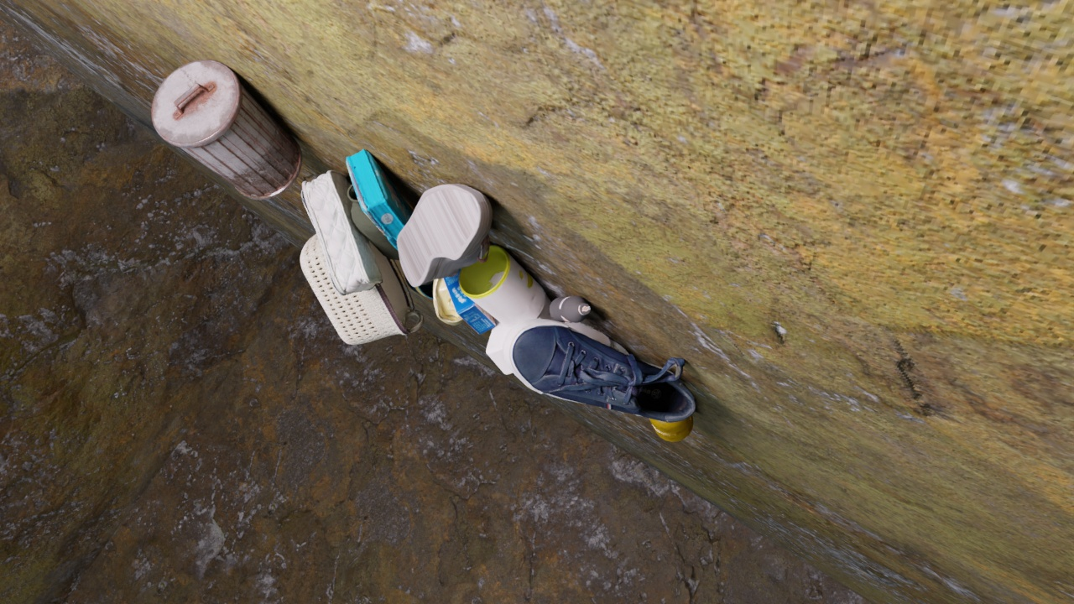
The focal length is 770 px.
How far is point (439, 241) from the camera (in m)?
0.91
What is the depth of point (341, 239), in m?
1.20
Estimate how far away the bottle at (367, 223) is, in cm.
121.4
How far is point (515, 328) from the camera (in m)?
1.09
